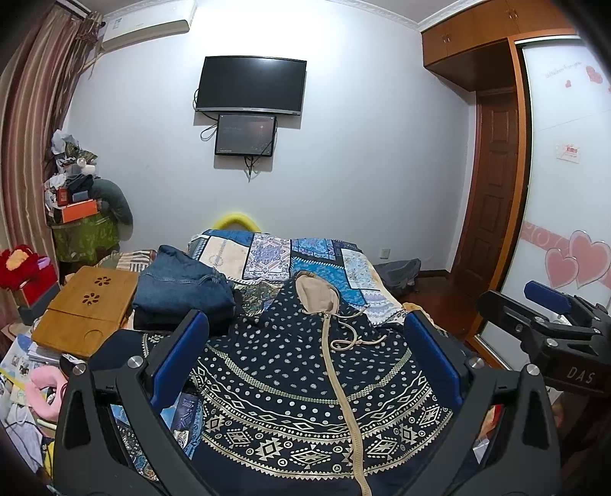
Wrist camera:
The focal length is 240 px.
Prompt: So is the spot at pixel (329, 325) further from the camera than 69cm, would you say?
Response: No

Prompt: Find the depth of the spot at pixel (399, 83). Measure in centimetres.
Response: 145.4cm

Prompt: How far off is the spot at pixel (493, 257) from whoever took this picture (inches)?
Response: 62.4in

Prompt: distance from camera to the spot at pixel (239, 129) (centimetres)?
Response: 135.1cm

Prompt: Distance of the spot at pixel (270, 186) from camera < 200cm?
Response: Yes

